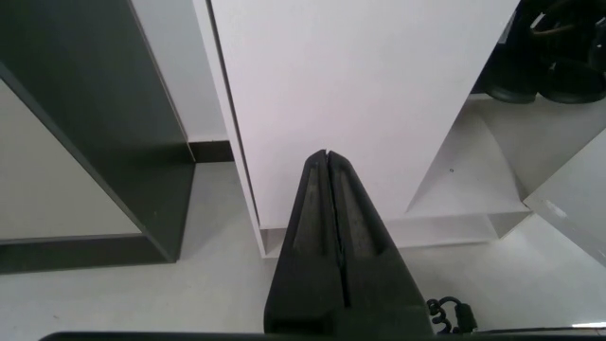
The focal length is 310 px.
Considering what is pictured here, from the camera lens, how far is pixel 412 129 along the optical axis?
257 millimetres

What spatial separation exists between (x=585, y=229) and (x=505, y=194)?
91 mm

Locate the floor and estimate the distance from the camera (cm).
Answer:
[141,294], 42.2 cm

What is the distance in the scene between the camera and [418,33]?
19.0cm

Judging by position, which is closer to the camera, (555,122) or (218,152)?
(555,122)

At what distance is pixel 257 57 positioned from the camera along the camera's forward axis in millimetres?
193

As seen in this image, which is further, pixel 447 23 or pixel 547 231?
pixel 547 231

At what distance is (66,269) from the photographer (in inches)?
17.20

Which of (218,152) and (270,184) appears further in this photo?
(218,152)

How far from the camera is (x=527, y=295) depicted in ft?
1.42

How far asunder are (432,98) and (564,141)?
0.22 meters

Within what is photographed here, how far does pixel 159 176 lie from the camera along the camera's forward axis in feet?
1.31

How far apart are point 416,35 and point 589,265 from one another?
49.8cm

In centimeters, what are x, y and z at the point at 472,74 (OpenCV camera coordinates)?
(12.2, -7.2, 21.9)

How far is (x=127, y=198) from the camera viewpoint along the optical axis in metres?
0.32

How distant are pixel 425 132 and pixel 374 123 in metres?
0.05

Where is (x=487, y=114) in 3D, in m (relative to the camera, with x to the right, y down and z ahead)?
(0.281, -0.093, 0.467)

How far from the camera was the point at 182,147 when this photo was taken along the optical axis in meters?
0.49
